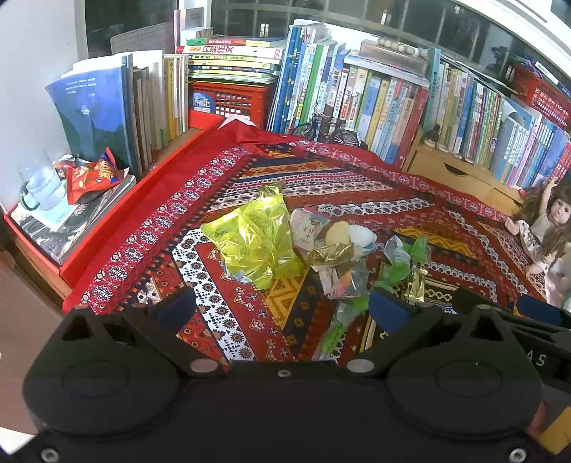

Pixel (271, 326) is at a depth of 33.4cm.
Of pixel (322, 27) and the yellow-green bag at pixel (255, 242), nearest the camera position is the yellow-green bag at pixel (255, 242).
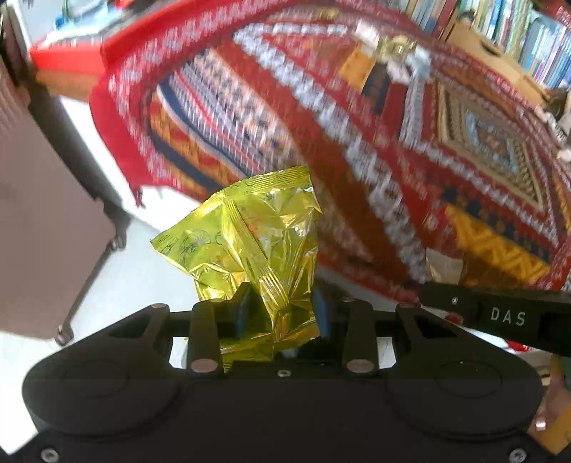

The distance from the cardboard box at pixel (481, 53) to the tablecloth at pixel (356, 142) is 62.6cm.
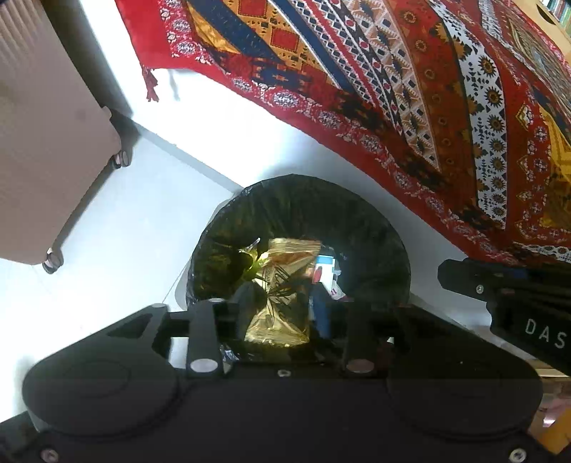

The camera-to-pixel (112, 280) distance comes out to 65.3cm.
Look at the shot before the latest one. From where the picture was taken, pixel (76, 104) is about 34.0cm away.
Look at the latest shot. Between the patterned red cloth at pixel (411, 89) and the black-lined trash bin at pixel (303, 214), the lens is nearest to the patterned red cloth.
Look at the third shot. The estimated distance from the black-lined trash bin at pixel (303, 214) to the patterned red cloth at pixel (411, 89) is 27.6cm.
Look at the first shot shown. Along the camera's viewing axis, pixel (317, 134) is 65.5cm out.
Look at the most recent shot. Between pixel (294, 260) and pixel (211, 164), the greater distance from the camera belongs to pixel (211, 164).
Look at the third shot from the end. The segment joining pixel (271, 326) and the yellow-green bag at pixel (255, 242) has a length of 11.8cm.
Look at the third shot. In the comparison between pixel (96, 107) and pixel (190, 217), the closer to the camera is pixel (96, 107).
